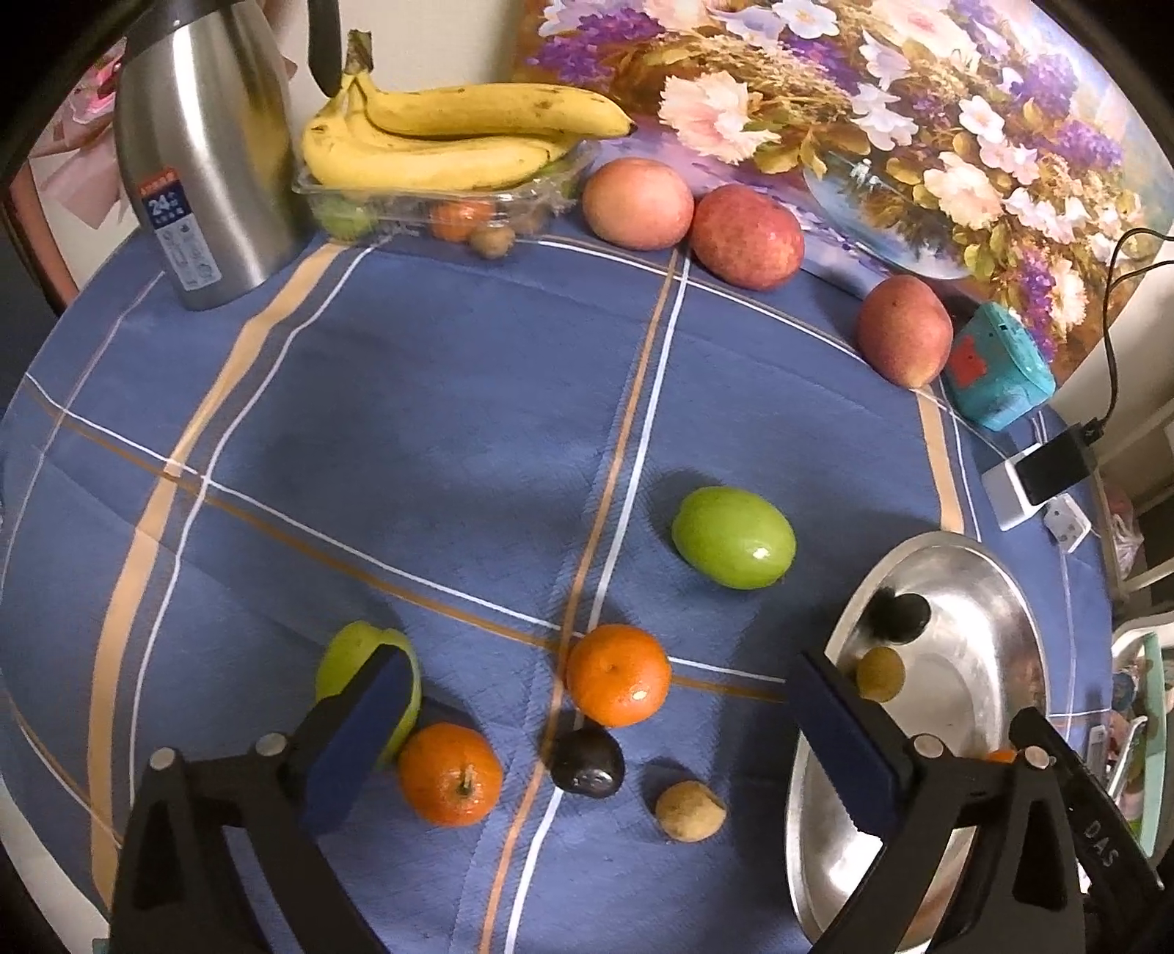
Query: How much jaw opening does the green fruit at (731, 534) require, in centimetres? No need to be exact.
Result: In reality, the green fruit at (731, 534) is 5 cm wide.
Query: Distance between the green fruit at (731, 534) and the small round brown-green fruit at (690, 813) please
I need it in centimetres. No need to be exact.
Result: The segment joining the green fruit at (731, 534) and the small round brown-green fruit at (690, 813) has a length of 10 cm.
